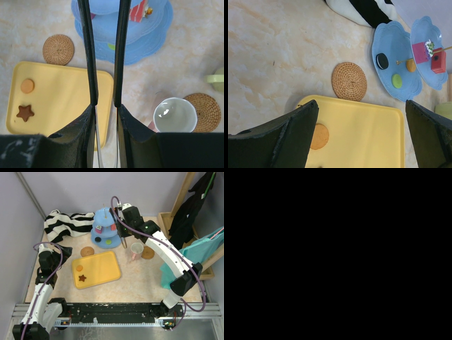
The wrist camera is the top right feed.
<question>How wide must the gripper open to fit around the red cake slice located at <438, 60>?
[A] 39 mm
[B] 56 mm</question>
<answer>A</answer>
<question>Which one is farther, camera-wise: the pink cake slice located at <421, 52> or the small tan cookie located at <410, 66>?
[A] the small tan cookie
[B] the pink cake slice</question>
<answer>A</answer>
